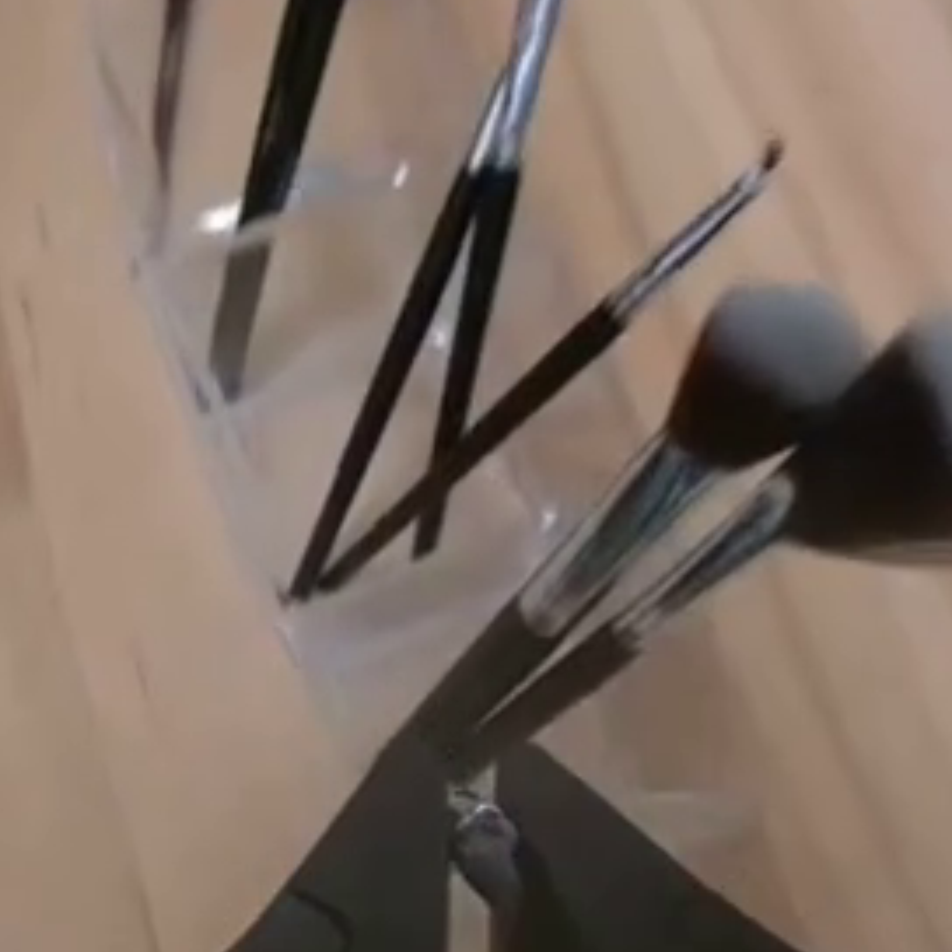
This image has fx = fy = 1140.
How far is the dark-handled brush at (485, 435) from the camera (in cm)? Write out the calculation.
True size ≈ 15.5 cm
Endpoints: (321, 587), (778, 164)
Apparent size = √((778 − 321)² + (587 − 164)²) = 623 px
Depth = focal length × true size ÷ apparent size = 1140 × 15.5 ÷ 623 = 28.4 cm
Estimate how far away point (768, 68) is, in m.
0.29
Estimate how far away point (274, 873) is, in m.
0.26
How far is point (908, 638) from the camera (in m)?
0.26
